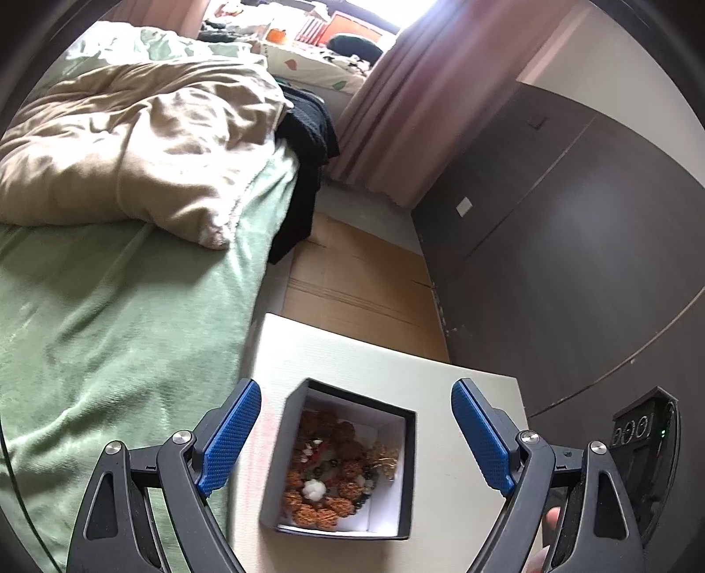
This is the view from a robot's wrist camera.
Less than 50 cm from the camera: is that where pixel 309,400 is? yes
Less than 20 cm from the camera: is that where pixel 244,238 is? no
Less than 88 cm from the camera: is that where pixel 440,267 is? no
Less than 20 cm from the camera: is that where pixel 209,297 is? no
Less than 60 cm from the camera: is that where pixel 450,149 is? no
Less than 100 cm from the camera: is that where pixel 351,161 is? no
